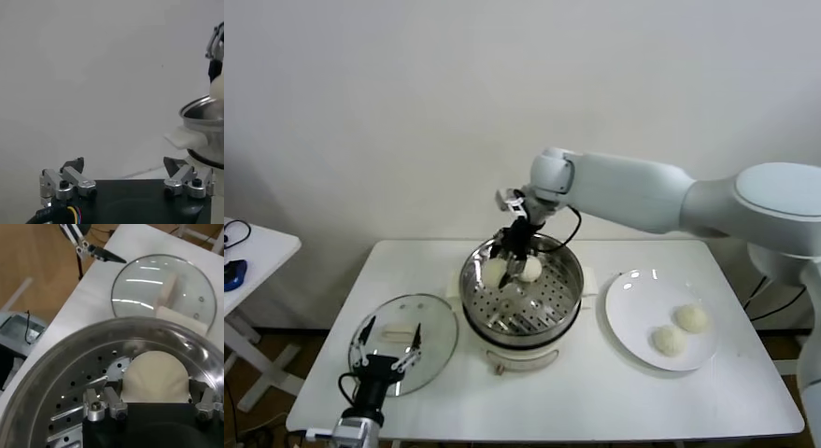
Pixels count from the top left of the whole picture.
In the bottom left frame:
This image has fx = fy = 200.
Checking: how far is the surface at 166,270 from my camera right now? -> 549 mm
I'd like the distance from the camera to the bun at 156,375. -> 223 mm
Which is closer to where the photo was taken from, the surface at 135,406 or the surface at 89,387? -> the surface at 135,406
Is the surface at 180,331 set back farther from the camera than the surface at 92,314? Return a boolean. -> false
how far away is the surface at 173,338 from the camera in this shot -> 285 mm
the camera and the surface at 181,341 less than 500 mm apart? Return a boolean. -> true
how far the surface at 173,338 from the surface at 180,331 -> 29 mm
